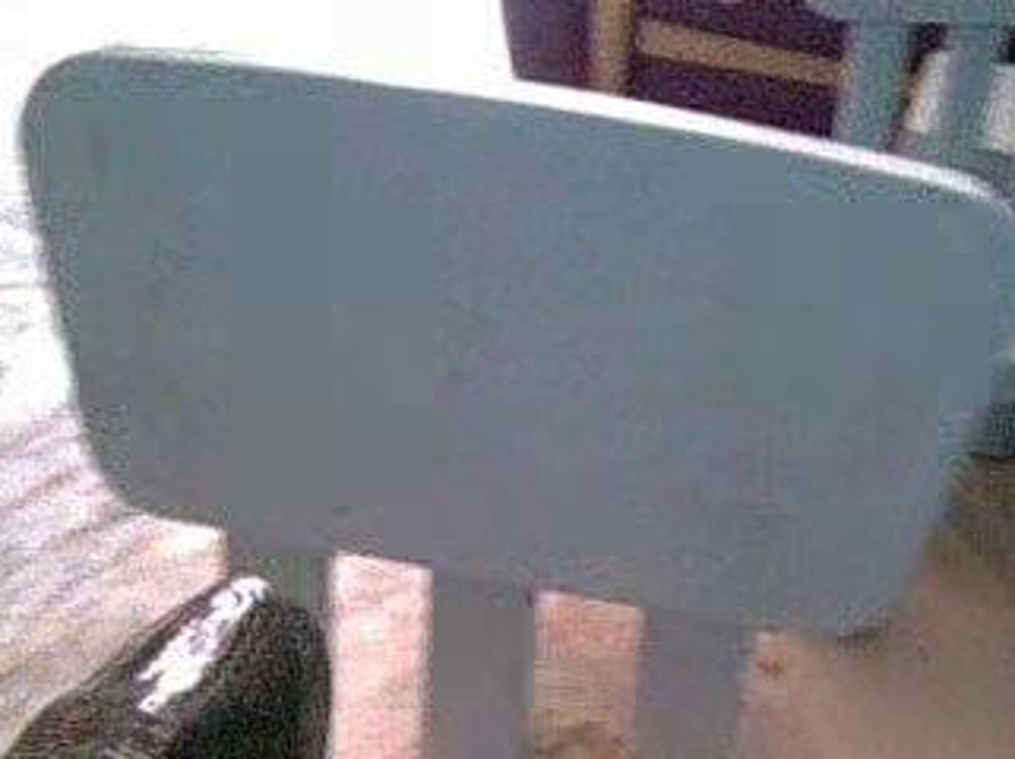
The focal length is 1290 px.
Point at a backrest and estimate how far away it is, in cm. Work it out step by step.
Pixel: (520, 343)
Edge pixels: (61, 302), (902, 578)
Size in the image = √((902 - 61)² + (578 - 302)²) = 885 px
Physical size ≈ 34.1 cm
Depth = focal length × physical size / size in the image = 1290 × 34.1 / 885 = 49.7 cm
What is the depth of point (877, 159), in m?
0.452
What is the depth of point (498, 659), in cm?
55.5
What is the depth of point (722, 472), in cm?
49.0
